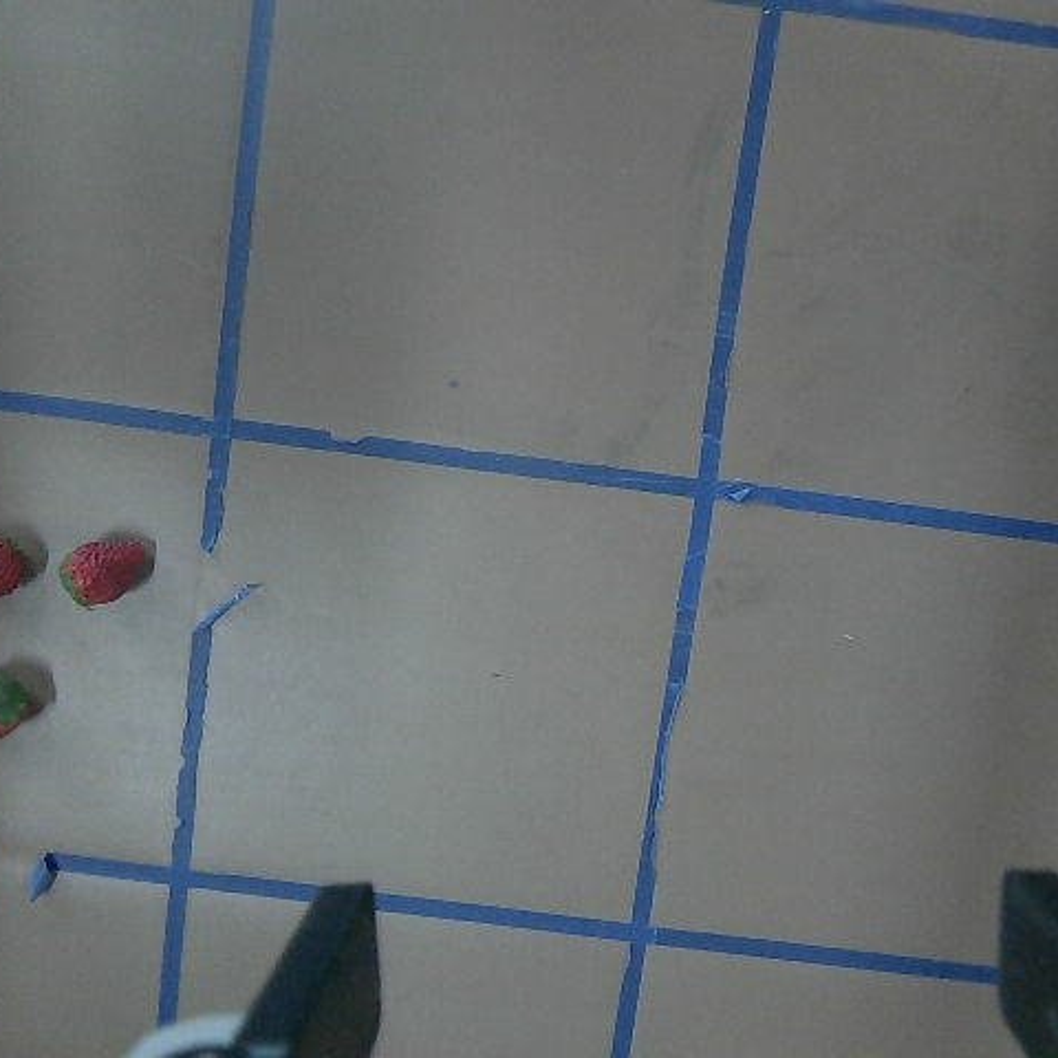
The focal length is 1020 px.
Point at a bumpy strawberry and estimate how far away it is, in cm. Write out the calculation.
Location: (100, 571)
Edges: (93, 542), (119, 595)
Apparent span = √((119 − 93)² + (595 − 542)²) = 59 px
True span ≈ 2.9 cm
Depth = focal length × true span ÷ apparent span = 1020 × 2.9 ÷ 59 = 50.1 cm
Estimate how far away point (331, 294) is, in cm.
50.3
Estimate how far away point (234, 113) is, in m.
0.49
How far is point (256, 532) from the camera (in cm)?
51.6
